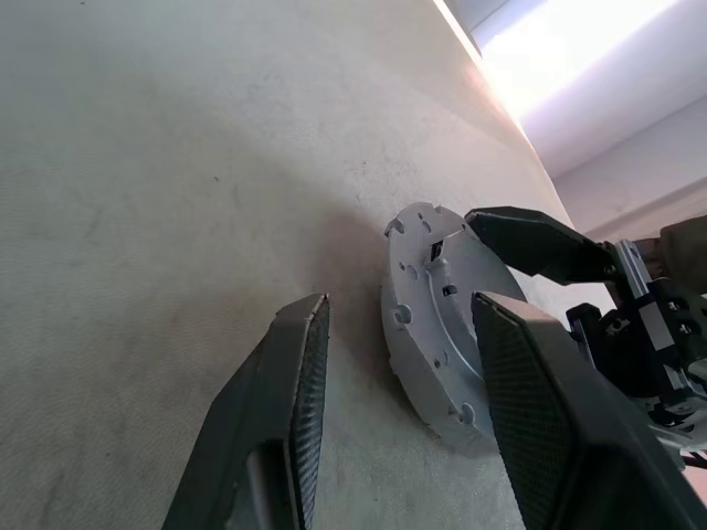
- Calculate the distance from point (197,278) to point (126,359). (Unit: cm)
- 3.2 cm.
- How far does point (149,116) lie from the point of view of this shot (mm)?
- 138 mm.
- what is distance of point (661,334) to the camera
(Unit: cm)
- 16.8 cm.
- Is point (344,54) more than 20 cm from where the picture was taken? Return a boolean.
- True
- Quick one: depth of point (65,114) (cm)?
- 11.5 cm.
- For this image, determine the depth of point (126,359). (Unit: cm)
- 9.6 cm.
